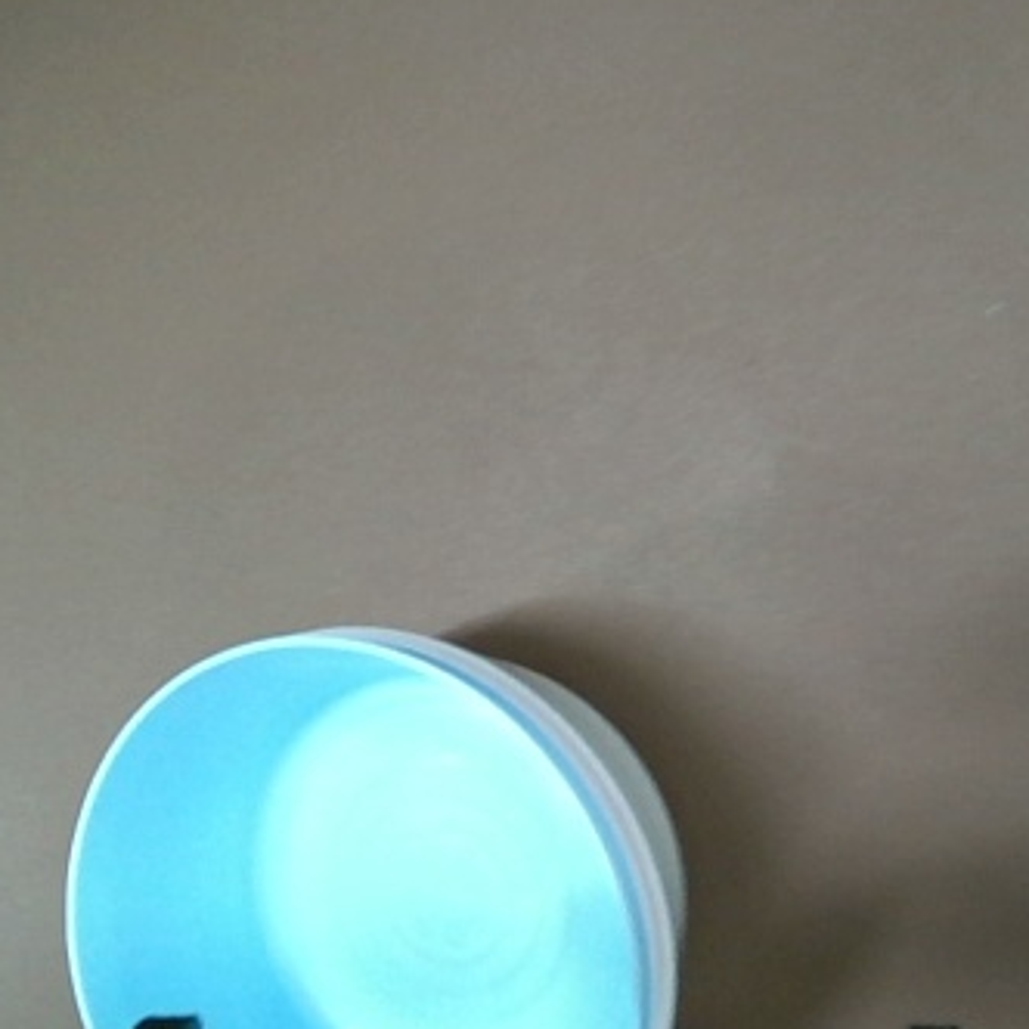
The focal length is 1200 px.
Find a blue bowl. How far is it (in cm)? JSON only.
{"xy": [373, 850], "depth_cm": 26.1}
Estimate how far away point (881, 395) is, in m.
0.238
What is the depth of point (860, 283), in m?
0.238
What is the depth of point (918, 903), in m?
0.241
